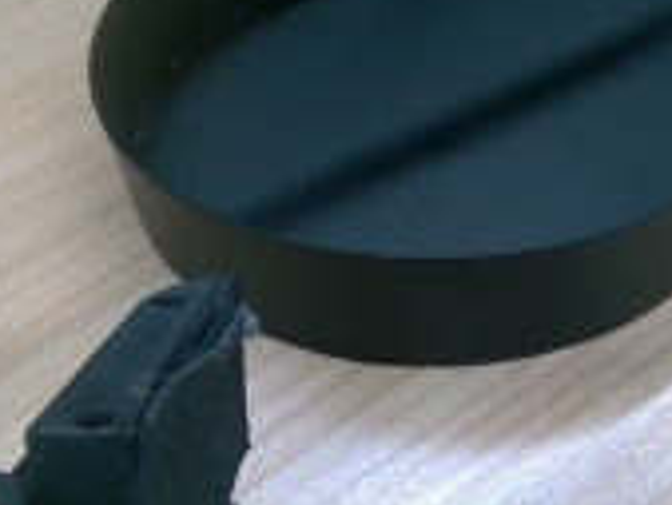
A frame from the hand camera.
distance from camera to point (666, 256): 155 mm
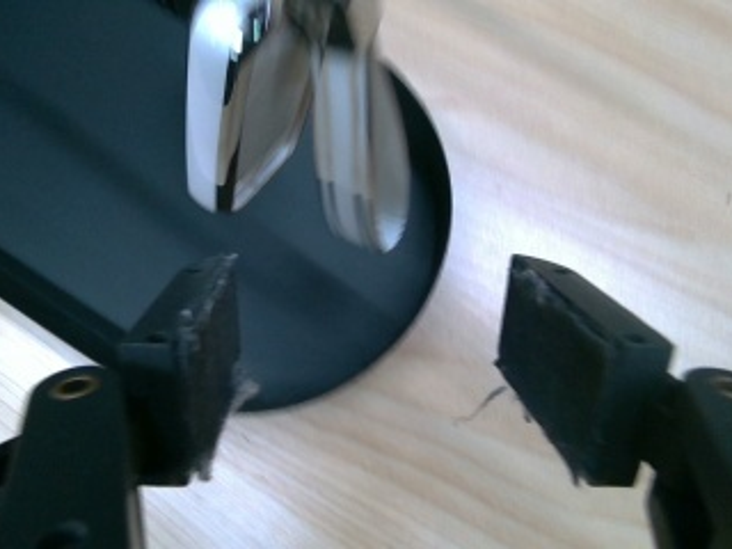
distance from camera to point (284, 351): 201 mm
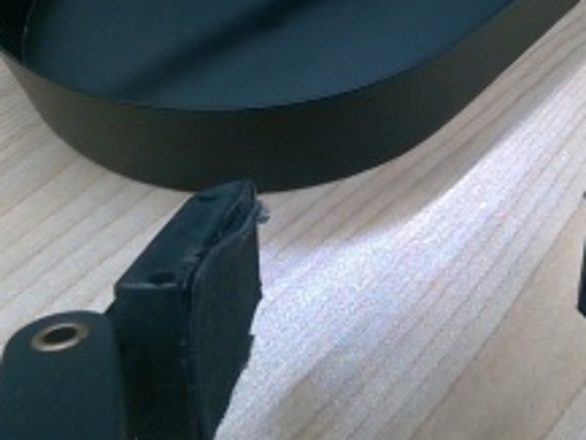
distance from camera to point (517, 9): 142 mm
